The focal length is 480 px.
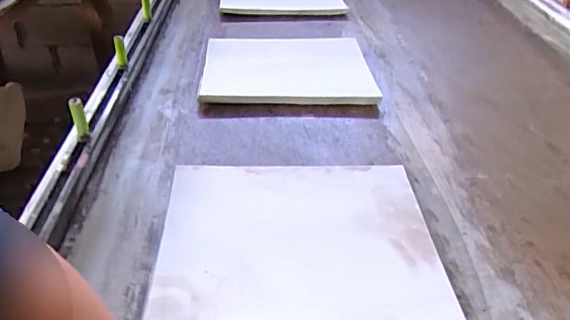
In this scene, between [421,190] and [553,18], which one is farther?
[553,18]

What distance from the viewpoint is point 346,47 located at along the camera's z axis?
2.797ft

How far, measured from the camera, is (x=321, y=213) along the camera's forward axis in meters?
0.502

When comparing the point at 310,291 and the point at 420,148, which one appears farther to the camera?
the point at 420,148

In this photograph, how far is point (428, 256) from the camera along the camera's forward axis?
1.541ft

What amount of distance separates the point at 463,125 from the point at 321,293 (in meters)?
0.369

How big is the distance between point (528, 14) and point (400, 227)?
81.6cm

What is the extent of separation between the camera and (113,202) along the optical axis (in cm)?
53.5

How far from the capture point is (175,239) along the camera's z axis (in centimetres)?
47.8

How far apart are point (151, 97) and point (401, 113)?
0.370 metres

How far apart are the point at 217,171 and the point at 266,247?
13.4 centimetres

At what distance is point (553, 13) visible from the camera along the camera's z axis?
1016 millimetres

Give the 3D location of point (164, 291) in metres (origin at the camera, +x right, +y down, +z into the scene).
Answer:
(-0.106, 0.115, 0.421)

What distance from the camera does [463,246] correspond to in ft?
1.605

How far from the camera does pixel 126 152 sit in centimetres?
59.7

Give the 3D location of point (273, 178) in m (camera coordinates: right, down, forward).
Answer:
(-0.013, 0.021, 0.550)

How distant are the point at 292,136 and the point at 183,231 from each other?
220mm

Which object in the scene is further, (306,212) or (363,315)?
(306,212)

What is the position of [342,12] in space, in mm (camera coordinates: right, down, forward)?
(123, -316, 1008)

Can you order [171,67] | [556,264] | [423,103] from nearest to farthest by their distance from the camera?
[556,264]
[423,103]
[171,67]

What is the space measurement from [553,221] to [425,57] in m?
0.401

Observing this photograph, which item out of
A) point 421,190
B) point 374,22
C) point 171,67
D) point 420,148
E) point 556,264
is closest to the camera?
point 556,264

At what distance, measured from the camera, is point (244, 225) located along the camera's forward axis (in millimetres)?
489
